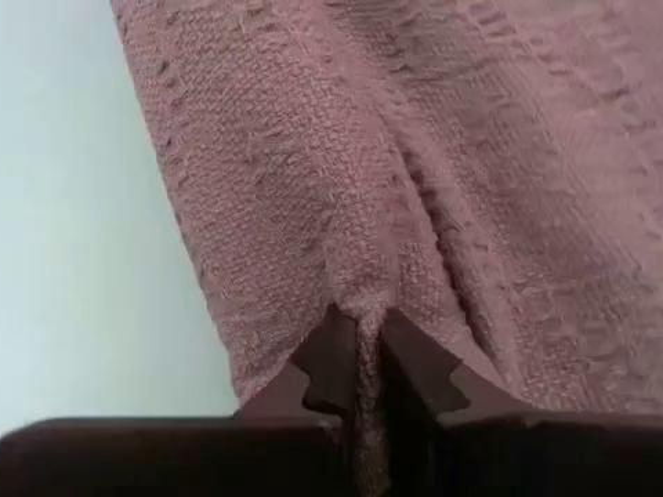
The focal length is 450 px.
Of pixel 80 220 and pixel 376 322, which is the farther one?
pixel 80 220

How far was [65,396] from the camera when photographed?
0.123 meters

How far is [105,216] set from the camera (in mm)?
138

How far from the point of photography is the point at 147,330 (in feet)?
0.413

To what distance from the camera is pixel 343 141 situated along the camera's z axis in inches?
4.11

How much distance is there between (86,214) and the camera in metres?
0.138

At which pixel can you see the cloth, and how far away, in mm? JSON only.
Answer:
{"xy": [449, 207], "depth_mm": 122}

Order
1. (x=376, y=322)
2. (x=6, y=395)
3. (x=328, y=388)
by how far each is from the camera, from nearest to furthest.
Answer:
(x=328, y=388), (x=376, y=322), (x=6, y=395)

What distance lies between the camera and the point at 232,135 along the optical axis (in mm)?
111

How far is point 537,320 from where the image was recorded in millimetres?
120

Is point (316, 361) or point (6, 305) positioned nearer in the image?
point (316, 361)

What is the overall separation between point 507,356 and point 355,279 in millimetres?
48

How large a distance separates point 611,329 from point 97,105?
6.78 inches

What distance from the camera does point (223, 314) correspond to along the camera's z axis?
0.109m

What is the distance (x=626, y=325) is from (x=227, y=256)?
0.105m

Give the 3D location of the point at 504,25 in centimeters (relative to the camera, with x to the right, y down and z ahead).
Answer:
(5.2, -6.7, 13.5)

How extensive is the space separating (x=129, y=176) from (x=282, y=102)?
2.57 inches

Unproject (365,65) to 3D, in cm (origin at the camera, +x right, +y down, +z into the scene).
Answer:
(1.0, -5.4, 13.3)
